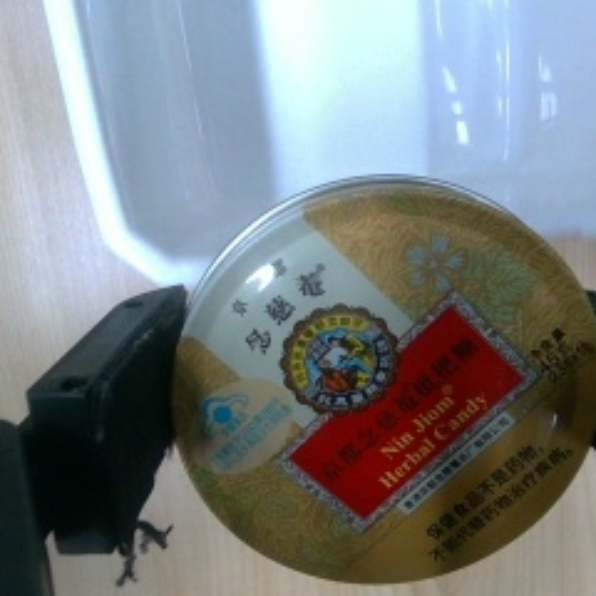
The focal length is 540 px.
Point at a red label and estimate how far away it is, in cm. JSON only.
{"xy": [371, 448], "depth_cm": 8.4}
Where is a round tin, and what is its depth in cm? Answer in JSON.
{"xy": [388, 363], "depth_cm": 8.1}
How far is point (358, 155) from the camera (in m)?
0.26
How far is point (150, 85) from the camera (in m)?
0.24
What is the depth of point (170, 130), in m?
0.25
